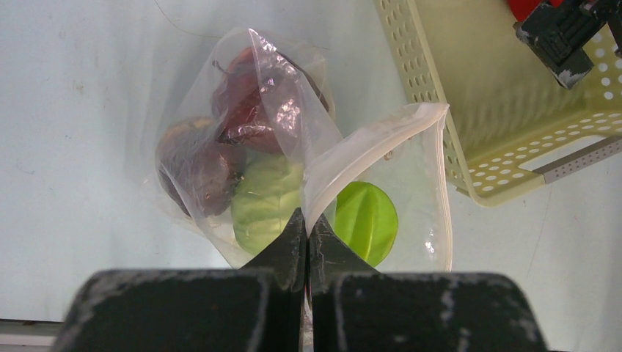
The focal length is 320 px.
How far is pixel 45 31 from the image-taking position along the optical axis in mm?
275

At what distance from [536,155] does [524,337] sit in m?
0.326

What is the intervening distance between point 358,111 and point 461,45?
12.4 centimetres

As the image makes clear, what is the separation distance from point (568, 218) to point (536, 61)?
187mm

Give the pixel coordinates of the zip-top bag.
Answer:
(374, 139)

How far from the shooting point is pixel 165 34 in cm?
28.6

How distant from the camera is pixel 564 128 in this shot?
1.059ft

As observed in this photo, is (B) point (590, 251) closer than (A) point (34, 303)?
No

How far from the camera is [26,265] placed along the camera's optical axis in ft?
1.009

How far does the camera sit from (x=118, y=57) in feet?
0.936

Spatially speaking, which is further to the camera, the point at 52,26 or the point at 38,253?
the point at 38,253

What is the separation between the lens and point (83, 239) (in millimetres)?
309

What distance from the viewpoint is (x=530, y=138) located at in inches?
13.19

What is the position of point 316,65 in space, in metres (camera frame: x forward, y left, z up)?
(0.298, -0.003, 0.105)

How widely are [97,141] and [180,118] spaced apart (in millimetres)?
82

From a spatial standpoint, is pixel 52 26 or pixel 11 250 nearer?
pixel 52 26

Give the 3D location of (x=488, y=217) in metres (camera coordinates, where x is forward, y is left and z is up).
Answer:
(0.354, -0.198, -0.046)

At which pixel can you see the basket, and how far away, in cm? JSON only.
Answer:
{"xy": [506, 158], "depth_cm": 31.3}

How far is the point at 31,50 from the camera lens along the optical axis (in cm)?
27.7
